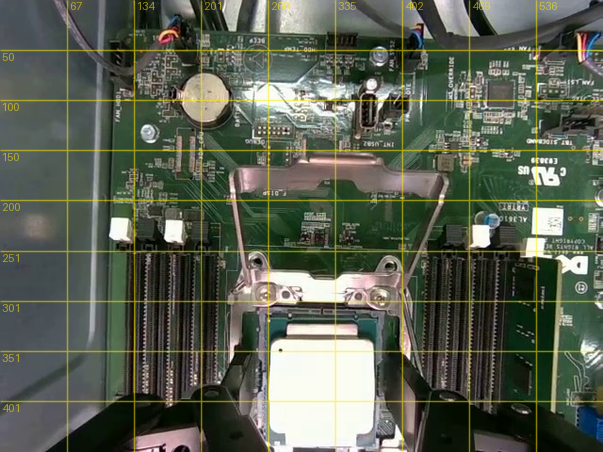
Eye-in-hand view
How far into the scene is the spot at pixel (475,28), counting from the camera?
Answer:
roughly 6.5 in
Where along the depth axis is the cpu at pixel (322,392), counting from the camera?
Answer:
roughly 6.0 in
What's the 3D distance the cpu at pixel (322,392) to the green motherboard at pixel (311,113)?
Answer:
roughly 4.6 in
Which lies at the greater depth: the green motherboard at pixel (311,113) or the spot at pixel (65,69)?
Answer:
the green motherboard at pixel (311,113)
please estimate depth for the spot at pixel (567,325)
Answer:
roughly 6.3 in
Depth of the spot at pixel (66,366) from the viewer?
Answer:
roughly 5.4 in
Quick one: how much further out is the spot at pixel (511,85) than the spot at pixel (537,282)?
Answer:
roughly 0.8 in
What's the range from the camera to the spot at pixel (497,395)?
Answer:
roughly 6.1 in
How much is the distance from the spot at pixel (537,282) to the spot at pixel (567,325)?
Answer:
roughly 1.7 in
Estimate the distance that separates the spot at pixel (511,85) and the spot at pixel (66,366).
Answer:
roughly 8.3 in
